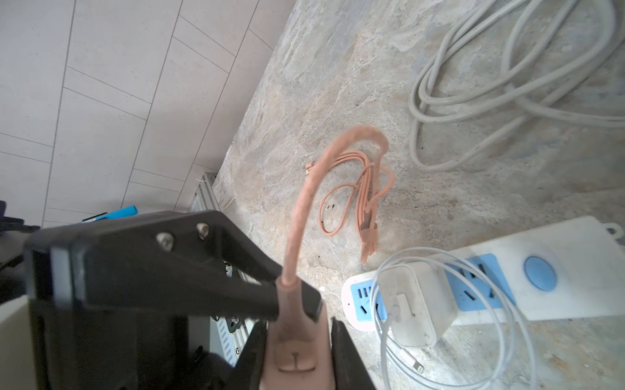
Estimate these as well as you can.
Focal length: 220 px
(1) Is the point at <235, 132> nearer the camera than the point at <435, 141>, or is it the reverse?
a: the point at <235, 132> b: the point at <435, 141>
Solution: b
(2) Which of these two is further from the camera: the point at <407, 163>, the point at <520, 125>?
a: the point at <520, 125> b: the point at <407, 163>
Solution: b
(3) I'd like the distance from the camera to the point at <121, 131>.
a: 49 cm b: 24 cm
Solution: a
